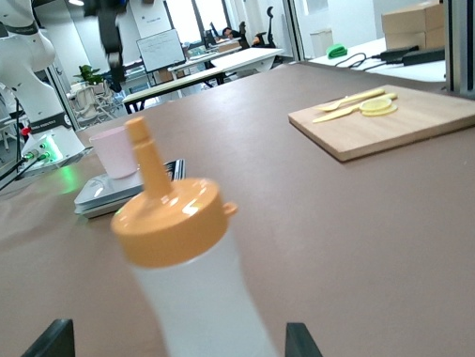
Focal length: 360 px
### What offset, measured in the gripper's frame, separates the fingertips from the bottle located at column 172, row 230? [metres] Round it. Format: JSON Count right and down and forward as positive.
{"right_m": 0.00, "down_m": -0.05, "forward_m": -0.01}

